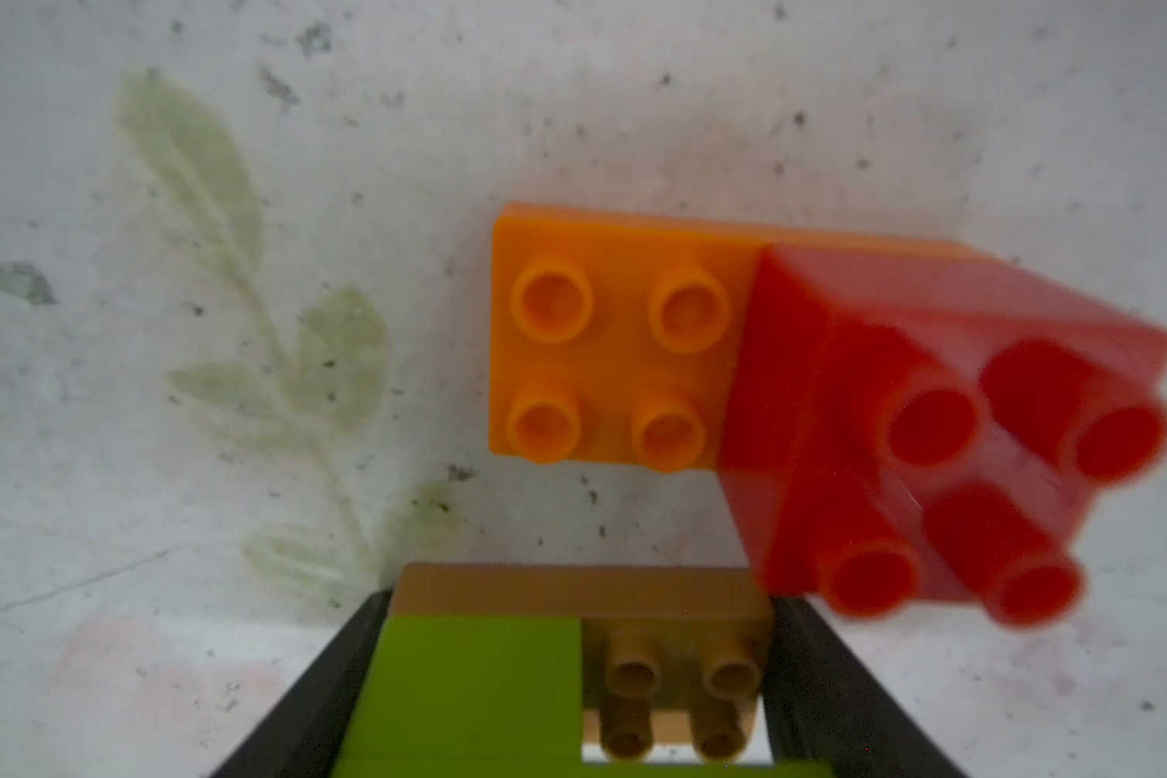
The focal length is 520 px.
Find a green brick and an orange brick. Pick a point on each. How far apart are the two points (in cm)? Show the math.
Green brick: at (469, 688), depth ≈ 7.3 cm
Orange brick: at (618, 294), depth ≈ 6.2 cm
Difference across the image ≈ 5.5 cm
Depth difference = 7.3 − 6.2 = 1.1 cm
Distance = √(difference across the image² + depth difference²) = √(5.5² + 1.1²) = 5.6 cm
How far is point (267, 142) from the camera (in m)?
0.067
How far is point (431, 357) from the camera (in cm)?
7.8
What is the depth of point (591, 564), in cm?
9.3
